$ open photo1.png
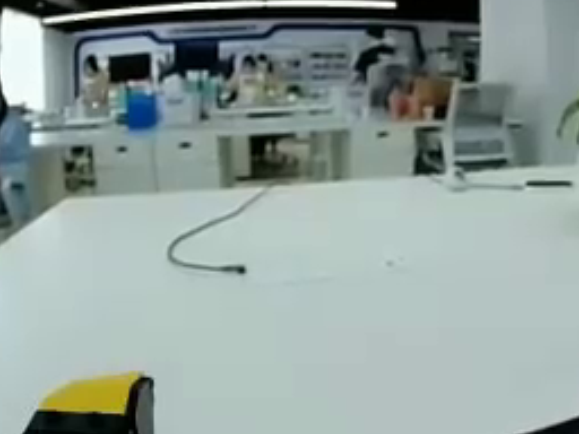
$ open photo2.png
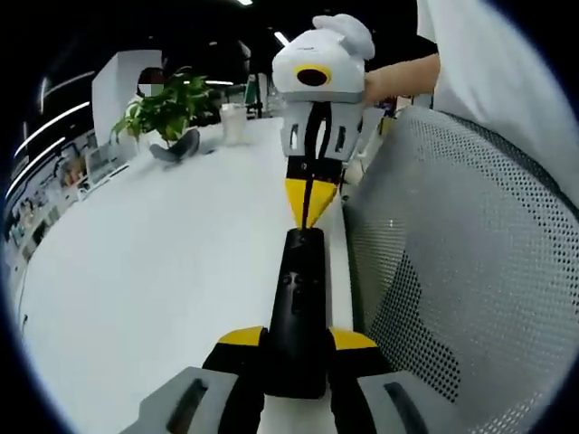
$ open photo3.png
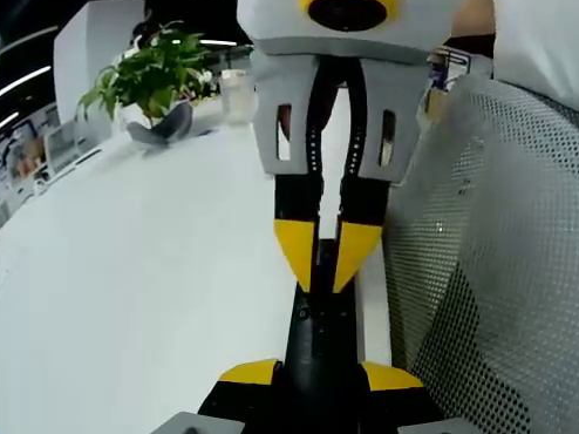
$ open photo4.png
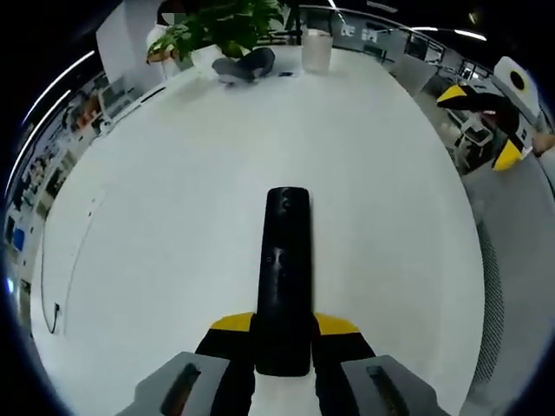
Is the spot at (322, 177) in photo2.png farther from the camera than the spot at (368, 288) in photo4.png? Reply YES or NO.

YES.

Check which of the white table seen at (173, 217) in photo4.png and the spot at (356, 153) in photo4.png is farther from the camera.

The spot at (356, 153) in photo4.png.

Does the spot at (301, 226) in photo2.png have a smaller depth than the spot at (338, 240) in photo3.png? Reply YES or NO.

NO.

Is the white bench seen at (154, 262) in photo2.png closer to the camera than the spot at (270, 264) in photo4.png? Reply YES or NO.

NO.

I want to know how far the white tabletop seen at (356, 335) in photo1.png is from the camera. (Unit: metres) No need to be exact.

Around 0.5 metres.

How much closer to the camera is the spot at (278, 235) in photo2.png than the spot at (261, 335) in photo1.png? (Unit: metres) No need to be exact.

0.3 metres.

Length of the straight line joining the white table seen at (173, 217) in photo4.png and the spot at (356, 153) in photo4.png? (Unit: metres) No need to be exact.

Around 0.2 metres.

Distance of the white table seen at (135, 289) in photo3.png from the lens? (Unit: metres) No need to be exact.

Around 0.2 metres.

